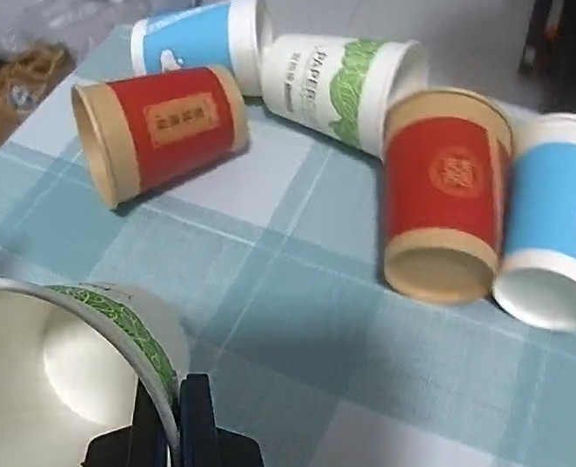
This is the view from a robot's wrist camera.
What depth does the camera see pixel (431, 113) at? 9.5 inches
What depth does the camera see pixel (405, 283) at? 9.7 inches
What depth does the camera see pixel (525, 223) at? 8.8 inches
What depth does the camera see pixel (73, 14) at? 39.4 inches
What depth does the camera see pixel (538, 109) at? 38.5 inches
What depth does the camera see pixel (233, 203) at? 11.4 inches
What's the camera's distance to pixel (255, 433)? 8.4 inches
